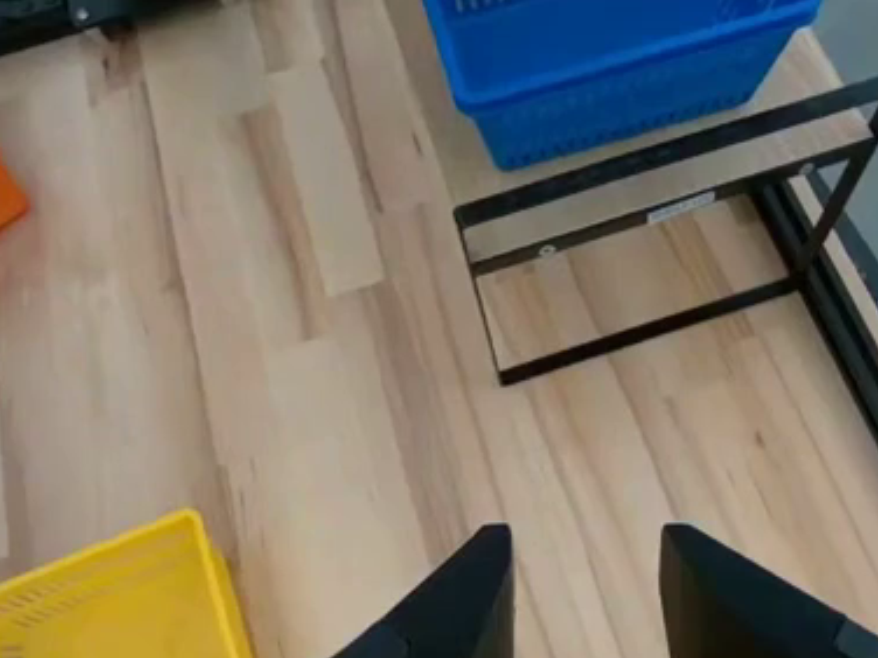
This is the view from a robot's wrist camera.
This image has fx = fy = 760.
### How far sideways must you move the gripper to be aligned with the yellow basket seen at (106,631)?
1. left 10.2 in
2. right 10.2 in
1

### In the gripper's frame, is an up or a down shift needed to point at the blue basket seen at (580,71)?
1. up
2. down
1

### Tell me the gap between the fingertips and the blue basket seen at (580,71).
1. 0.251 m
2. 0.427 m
1

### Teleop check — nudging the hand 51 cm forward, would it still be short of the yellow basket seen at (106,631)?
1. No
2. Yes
1

